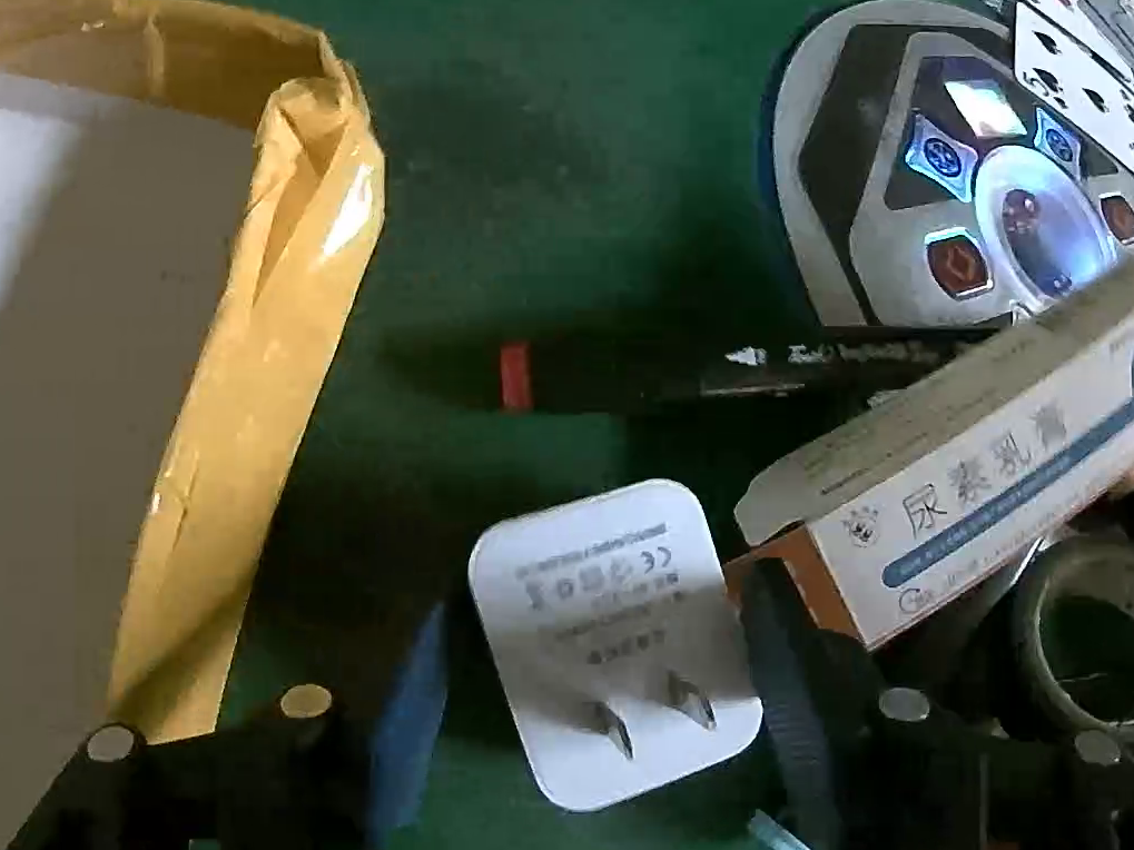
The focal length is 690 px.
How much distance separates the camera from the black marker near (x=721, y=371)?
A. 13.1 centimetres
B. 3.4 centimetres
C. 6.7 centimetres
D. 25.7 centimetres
A.
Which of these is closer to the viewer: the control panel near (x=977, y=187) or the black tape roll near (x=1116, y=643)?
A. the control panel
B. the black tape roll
B.
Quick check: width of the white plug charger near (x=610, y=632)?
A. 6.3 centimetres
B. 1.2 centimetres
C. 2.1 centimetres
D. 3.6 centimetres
D.
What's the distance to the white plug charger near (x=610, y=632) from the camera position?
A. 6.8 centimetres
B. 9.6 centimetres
B.
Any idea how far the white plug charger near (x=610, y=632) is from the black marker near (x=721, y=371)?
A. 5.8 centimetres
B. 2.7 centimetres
A.
